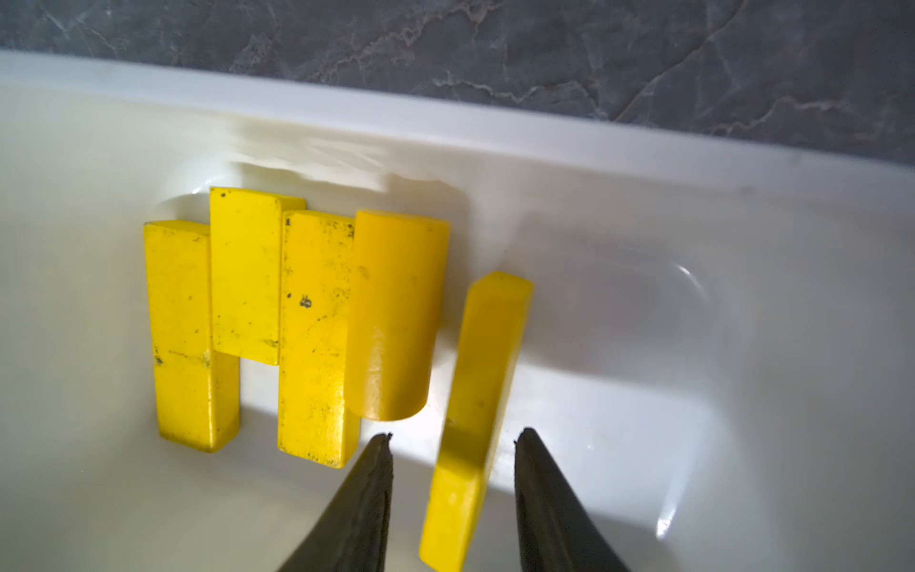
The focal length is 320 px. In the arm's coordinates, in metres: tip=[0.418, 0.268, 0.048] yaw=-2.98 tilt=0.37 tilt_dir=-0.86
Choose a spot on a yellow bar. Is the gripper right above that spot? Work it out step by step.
Yellow bar: pixel (195, 372)
Going straight down, the gripper lands at: (451, 459)
Error right in the image ≈ -0.110 m
Error up in the image ≈ 0.009 m
Image right, in the arm's axes = (cos(yaw), sin(yaw)) = (cos(-2.98), sin(-2.98)) = (-0.987, -0.161)
Image up, in the arm's axes = (-sin(yaw), cos(yaw)) = (0.161, -0.987)
Move = error right · image right + error up · image up = -0.110 · (-0.987, -0.161) + 0.009 · (0.161, -0.987) = (0.110, 0.009) m
Target = tip + move = (0.418, 0.268) + (0.110, 0.009) = (0.528, 0.277) m
Distance to move = √(0.110² + 0.009²) = 0.110 m
Lined up (within 0.02 m)? 0.110 ≥ 0.02, so no
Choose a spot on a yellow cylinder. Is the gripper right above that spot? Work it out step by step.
Yellow cylinder: pixel (401, 243)
Going straight down, the gripper lands at: (451, 459)
Error right in the image ≈ -0.016 m
Error up in the image ≈ 0.060 m
Image right, in the arm's axes = (cos(yaw), sin(yaw)) = (cos(-2.98), sin(-2.98)) = (-0.987, -0.161)
Image up, in the arm's axes = (-sin(yaw), cos(yaw)) = (0.161, -0.987)
Move = error right · image right + error up · image up = -0.016 · (-0.987, -0.161) + 0.060 · (0.161, -0.987) = (0.025, -0.057) m
Target = tip + move = (0.418, 0.268) + (0.025, -0.057) = (0.443, 0.211) m
Distance to move = √(0.025² + (-0.057)²) = 0.062 m
Lined up (within 0.02 m)? 0.062 ≥ 0.02, so no
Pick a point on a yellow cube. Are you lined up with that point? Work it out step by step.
Yellow cube: pixel (319, 430)
Going straight down, the gripper lands at: (451, 459)
Error right in the image ≈ -0.055 m
Error up in the image ≈ -0.008 m (measured parallel to the ground, though from here the point appears above the landing spot)
Image right, in the arm's axes = (cos(yaw), sin(yaw)) = (cos(-2.98), sin(-2.98)) = (-0.987, -0.161)
Image up, in the arm's axes = (-sin(yaw), cos(yaw)) = (0.161, -0.987)
Move = error right · image right + error up · image up = -0.055 · (-0.987, -0.161) + (-0.008) · (0.161, -0.987) = (0.053, 0.017) m
Target = tip + move = (0.418, 0.268) + (0.053, 0.017) = (0.471, 0.285) m
Distance to move = √(0.053² + 0.017²) = 0.056 m
Lined up (within 0.02 m)? 0.056 ≥ 0.02, so no
